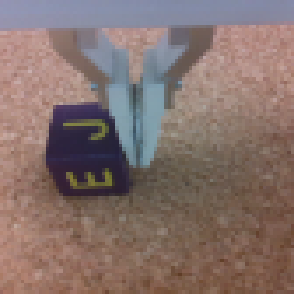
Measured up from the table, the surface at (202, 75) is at 0.0 inches.
